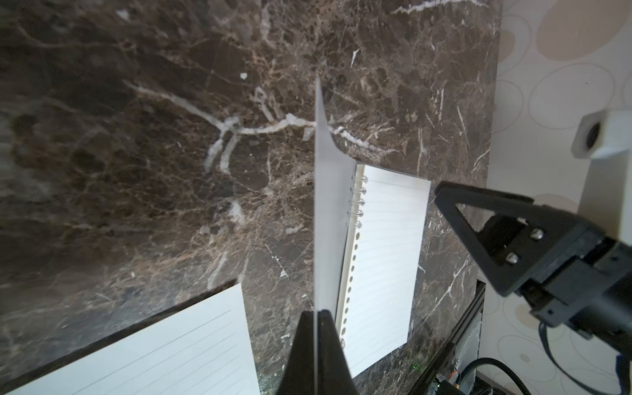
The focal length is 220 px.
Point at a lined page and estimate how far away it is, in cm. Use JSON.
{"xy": [380, 272], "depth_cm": 23.5}
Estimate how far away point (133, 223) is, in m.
0.107
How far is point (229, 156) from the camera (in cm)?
13.1
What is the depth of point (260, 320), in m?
0.159
